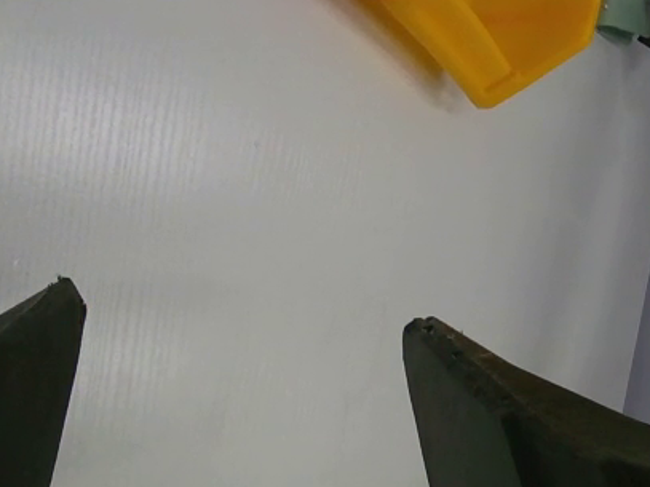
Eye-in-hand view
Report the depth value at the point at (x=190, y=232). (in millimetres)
268
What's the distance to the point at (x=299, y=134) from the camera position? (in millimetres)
310
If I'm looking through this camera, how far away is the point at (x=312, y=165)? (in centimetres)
32.0
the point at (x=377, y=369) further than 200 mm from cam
Yes.
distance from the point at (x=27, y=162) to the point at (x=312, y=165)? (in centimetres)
14.7
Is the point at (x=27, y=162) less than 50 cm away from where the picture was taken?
Yes.
